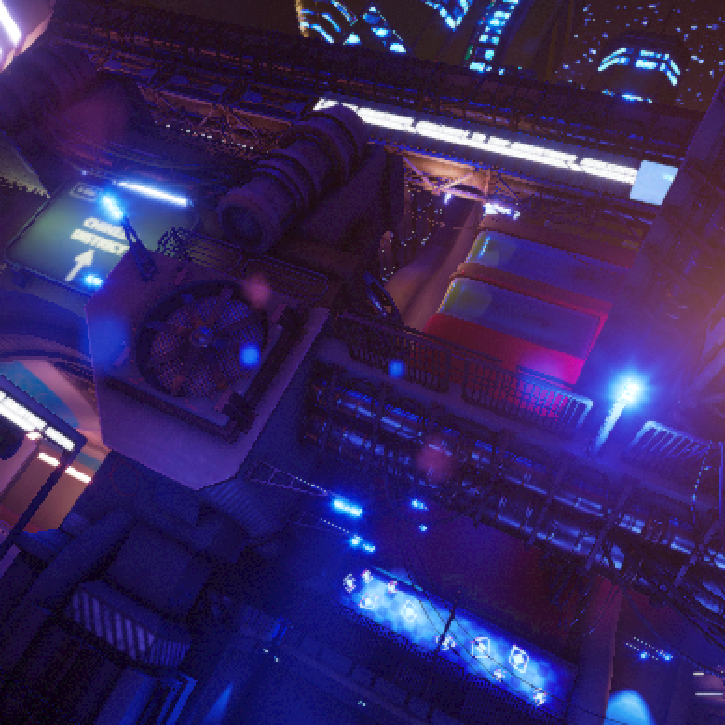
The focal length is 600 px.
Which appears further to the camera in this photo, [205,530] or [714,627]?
[205,530]

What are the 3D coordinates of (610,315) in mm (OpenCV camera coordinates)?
(8161, -1555, 20206)

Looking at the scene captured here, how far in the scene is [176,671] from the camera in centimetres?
1797

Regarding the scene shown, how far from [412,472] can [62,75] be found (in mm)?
28266

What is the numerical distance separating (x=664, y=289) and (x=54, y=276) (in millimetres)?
22993

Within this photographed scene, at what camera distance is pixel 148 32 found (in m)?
55.1

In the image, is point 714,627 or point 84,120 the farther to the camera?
point 84,120

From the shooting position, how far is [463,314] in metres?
41.6

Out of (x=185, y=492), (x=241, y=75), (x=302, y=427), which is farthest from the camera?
(x=241, y=75)

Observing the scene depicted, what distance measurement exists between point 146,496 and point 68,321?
12335 mm

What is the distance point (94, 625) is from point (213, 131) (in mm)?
49278

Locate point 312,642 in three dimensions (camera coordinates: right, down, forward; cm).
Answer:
(-222, 1204, 2563)

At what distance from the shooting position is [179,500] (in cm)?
1735

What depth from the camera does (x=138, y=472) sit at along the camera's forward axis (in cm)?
2085

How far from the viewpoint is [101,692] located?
1499cm

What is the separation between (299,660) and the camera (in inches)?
993

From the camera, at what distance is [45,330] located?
2748 cm

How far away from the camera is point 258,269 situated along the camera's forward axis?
24765 millimetres

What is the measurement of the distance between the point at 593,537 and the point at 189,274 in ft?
43.8

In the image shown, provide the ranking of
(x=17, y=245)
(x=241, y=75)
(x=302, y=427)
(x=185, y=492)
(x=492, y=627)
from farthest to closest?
1. (x=241, y=75)
2. (x=492, y=627)
3. (x=17, y=245)
4. (x=302, y=427)
5. (x=185, y=492)

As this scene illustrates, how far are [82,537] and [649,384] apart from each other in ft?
63.2

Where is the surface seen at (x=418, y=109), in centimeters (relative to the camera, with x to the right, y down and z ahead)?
(458, -2130, 5038)

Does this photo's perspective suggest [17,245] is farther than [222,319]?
Yes
